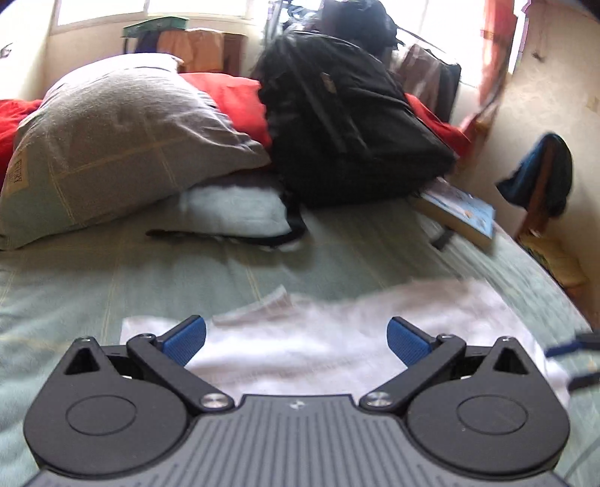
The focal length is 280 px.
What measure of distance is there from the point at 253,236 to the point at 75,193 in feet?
0.824

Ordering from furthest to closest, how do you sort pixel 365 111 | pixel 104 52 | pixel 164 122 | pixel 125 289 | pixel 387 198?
pixel 104 52, pixel 387 198, pixel 365 111, pixel 164 122, pixel 125 289

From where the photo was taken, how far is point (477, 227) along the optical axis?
0.508m

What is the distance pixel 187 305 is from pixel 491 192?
1.872 m

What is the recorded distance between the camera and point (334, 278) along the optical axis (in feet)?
1.057

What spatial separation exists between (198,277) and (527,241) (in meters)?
1.257

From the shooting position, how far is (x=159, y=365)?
7.3cm

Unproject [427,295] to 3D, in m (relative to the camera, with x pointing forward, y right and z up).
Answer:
(0.313, 0.159, -0.051)

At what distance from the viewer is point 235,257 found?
1.044ft

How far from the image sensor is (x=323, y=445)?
0.150 ft

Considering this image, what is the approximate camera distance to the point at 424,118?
681 millimetres

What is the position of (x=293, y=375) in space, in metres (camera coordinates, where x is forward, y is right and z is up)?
(0.209, -0.003, -0.098)

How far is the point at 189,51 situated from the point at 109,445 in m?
1.585

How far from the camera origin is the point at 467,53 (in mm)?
1396

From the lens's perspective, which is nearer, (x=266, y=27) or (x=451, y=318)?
(x=451, y=318)

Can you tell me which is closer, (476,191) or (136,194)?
(136,194)

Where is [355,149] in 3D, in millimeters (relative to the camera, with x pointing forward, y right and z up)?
(339, 76, 134)

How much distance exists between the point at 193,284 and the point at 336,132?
0.262 meters

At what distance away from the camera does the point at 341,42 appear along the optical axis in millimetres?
457

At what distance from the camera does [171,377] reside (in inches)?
2.68

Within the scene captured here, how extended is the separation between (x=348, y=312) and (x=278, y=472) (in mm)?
249

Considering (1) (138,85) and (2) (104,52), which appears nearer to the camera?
(1) (138,85)

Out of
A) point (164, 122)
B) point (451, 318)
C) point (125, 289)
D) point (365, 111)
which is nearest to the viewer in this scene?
point (125, 289)
